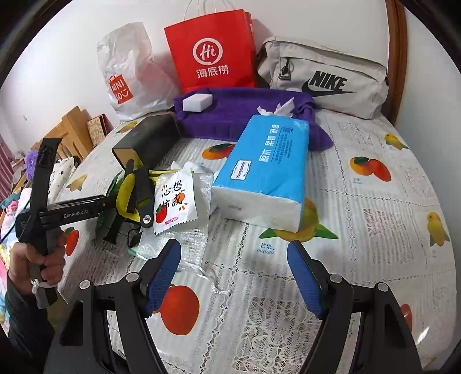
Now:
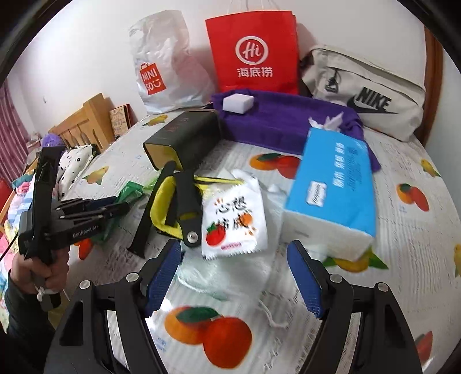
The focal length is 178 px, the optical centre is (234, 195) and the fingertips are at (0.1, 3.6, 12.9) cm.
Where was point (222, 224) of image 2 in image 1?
[165, 204]
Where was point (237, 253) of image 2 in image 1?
[174, 225]
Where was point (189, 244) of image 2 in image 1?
[145, 226]
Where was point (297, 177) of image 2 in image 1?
[228, 159]
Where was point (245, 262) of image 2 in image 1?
[186, 235]
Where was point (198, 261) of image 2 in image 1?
[151, 238]
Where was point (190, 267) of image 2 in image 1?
[145, 244]
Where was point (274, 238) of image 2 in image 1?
[205, 210]
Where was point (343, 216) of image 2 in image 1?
[265, 186]
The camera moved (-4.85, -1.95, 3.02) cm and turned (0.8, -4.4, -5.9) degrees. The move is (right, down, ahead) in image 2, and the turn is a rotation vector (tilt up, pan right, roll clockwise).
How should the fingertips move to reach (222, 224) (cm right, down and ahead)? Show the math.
In image 1: (165, 204)
Lens distortion: too large to triangulate
Estimated depth ≈ 15.0 cm
Right of the camera = (x − centre x) × depth ÷ focal length = (222 − 234) × 15.0 ÷ 178 = -1.0 cm
Down from the camera = (y − centre y) × depth ÷ focal length = (224 − 195) × 15.0 ÷ 178 = 2.4 cm
From the fingertips = (right, down, depth) − fingertips = (-1.0, 2.4, 15.0) − (0.1, 3.6, 12.9) = (-1.1, -1.2, 2.1) cm
Between the fingers? no
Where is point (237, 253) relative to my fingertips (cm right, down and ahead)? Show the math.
In image 1: (174, 225)
Lens distortion: too large to triangulate
Estimated depth ≈ 13.4 cm
Right of the camera ≈ 0.3 cm
Down from the camera ≈ 4.6 cm
From the fingertips = (right, down, depth) − fingertips = (0.3, 4.6, 13.4) − (0.1, 3.6, 12.9) = (0.2, 1.0, 0.5) cm
Between the fingers? yes
